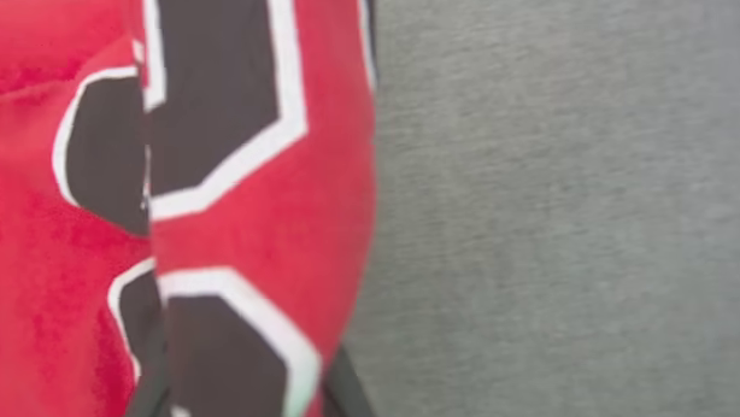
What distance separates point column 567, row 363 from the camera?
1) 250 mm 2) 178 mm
2) 178 mm
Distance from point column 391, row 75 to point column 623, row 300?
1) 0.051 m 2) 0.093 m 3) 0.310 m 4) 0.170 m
2) 0.093 m
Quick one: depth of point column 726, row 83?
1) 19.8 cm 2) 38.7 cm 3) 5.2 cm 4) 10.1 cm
1) 19.8 cm
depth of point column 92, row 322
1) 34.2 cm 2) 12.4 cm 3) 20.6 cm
2) 12.4 cm
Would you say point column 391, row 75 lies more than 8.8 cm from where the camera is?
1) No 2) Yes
2) Yes
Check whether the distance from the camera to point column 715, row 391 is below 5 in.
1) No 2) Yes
1) No
